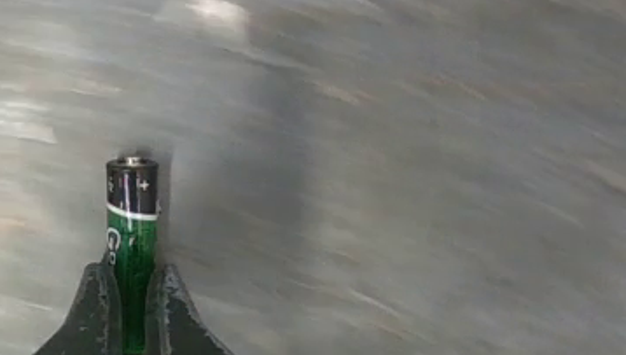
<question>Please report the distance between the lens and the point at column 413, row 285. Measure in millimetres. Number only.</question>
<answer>156</answer>
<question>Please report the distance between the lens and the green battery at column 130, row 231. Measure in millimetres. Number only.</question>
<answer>137</answer>
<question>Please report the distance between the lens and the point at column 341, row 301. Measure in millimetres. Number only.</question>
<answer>155</answer>
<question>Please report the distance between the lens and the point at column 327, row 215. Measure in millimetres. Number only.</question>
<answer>151</answer>
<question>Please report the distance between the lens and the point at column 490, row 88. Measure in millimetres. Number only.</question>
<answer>150</answer>
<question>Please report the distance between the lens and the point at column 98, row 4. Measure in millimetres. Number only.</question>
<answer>139</answer>
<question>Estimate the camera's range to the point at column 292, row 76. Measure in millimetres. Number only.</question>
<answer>145</answer>
